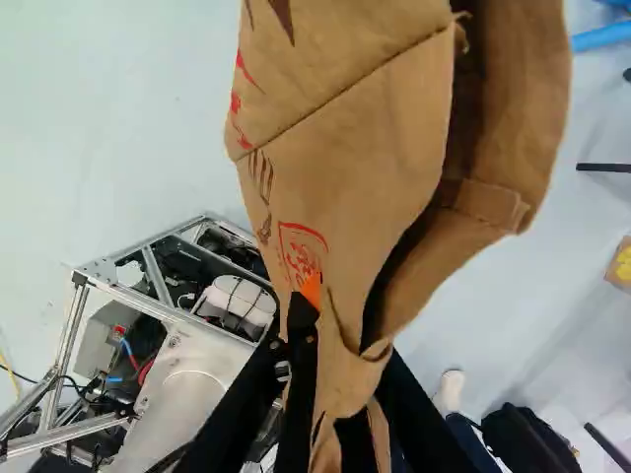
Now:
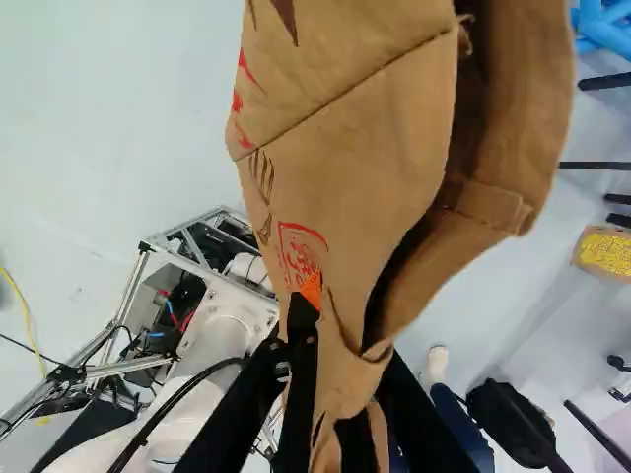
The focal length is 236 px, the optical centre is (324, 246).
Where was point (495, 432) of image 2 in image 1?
[511, 461]
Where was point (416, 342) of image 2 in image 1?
[430, 365]
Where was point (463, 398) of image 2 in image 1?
[478, 423]
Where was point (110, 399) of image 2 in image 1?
[64, 454]
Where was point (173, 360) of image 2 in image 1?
[130, 418]
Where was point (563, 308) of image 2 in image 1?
[592, 328]
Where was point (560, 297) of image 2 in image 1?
[590, 315]
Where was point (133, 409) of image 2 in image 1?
[91, 466]
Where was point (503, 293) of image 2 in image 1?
[528, 311]
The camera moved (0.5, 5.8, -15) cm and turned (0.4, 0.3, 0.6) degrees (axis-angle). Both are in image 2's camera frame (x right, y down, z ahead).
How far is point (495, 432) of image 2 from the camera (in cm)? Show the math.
Same point in image 1: (511, 461)
Lens distortion: too large to triangulate
Depth ≈ 133.6 cm
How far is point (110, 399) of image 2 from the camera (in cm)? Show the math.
Same point in image 1: (64, 454)
Lens distortion: too large to triangulate
Depth ≈ 66.6 cm
